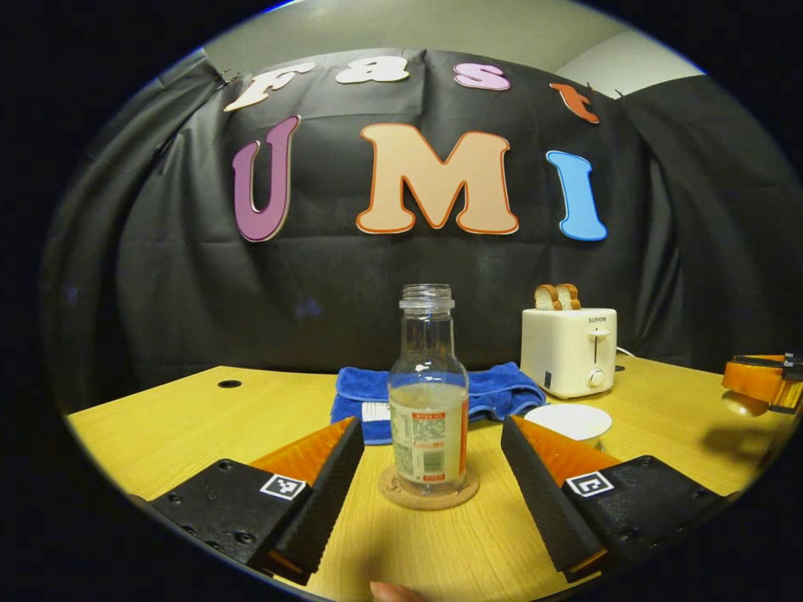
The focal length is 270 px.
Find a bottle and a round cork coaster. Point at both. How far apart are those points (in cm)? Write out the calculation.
Bottle: at (426, 377), depth ≈ 18.9 cm
Round cork coaster: at (418, 502), depth ≈ 18.9 cm
Gap in the image plane ≈ 15.3 cm
Depth gap = 18.9 - 18.9 = 0.0 cm
Distance = sqrt(gap in the image plane^2 + depth gap^2) = sqrt(15.3^2 + 0.0^2) = 15.3 cm
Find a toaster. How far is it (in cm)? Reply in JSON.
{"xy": [567, 337], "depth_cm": 38.6}
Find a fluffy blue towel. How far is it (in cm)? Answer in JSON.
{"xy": [503, 391], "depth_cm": 38.5}
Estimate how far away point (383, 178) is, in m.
0.54
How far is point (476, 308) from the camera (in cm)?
60.6
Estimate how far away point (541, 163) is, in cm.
58.8
